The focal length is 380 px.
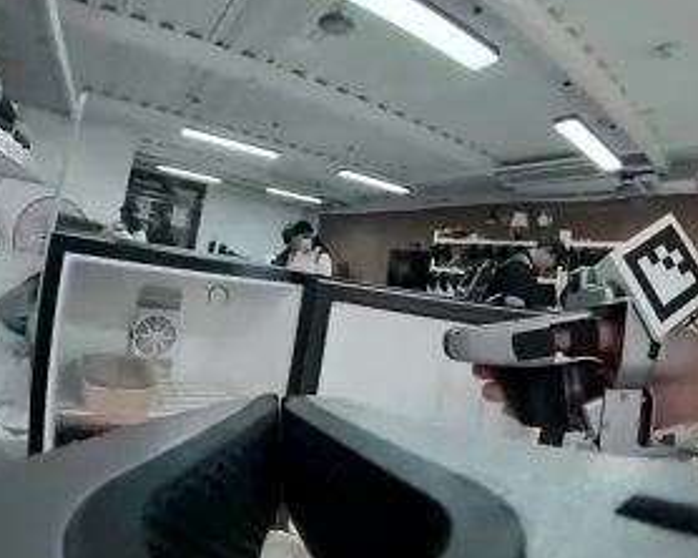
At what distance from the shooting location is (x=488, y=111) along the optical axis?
3.333 m

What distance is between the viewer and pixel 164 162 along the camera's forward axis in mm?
4273

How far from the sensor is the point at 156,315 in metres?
0.686

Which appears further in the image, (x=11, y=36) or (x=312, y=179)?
(x=312, y=179)

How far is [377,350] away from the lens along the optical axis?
602mm

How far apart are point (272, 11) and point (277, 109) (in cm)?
156.8

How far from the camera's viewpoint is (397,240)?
5116 millimetres

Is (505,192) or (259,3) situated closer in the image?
(259,3)

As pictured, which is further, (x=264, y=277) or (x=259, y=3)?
(x=259, y=3)

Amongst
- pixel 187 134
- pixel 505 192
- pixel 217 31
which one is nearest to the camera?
pixel 217 31

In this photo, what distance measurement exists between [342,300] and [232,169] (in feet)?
14.215

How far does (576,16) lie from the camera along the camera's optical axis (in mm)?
1837

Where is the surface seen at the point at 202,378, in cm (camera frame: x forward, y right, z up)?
(75.6, -29.9, -21.6)

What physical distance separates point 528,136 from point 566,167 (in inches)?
25.70

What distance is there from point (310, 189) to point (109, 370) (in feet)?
14.920

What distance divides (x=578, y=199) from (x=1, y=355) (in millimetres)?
5403

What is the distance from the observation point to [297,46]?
2.572 metres

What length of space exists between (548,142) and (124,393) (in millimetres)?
4390

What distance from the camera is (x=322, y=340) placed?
23.98 inches

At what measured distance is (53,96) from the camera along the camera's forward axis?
1.302m

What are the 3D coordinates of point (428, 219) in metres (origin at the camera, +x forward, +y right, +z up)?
(5.062, 1.064, 0.768)

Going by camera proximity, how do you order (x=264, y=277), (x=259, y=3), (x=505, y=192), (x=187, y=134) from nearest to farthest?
(x=264, y=277)
(x=259, y=3)
(x=187, y=134)
(x=505, y=192)

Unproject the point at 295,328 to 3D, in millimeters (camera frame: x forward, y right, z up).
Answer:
(645, -90, -84)
